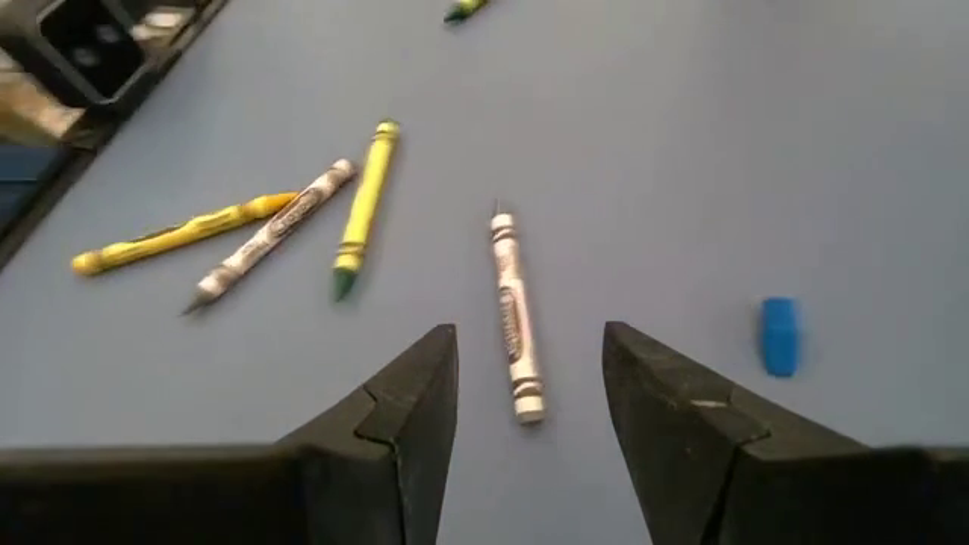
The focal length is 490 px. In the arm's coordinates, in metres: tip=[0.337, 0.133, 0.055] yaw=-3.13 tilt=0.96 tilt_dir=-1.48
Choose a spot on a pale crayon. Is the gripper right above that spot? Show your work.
Pale crayon: pixel (512, 315)
Going straight down, the gripper lands at: (534, 424)
Error right in the image ≈ -0.006 m
Error up in the image ≈ 0.036 m
Image right, in the arm's axes = (cos(yaw), sin(yaw)) = (cos(-3.13), sin(-3.13)) = (-1.000, -0.012)
Image up, in the arm's axes = (-sin(yaw), cos(yaw)) = (0.012, -1.000)
Move = error right × image right + error up × image up = -0.006 × (-1.000, -0.012) + 0.036 × (0.012, -1.000) = (0.006, -0.036) m
Target = tip + move = (0.337, 0.133) + (0.006, -0.036) = (0.343, 0.097) m
Length of the move = √(0.006² + (-0.036)²) = 0.036 m
Lined up (within 0.02 m)? 0.036 ≥ 0.02, so no
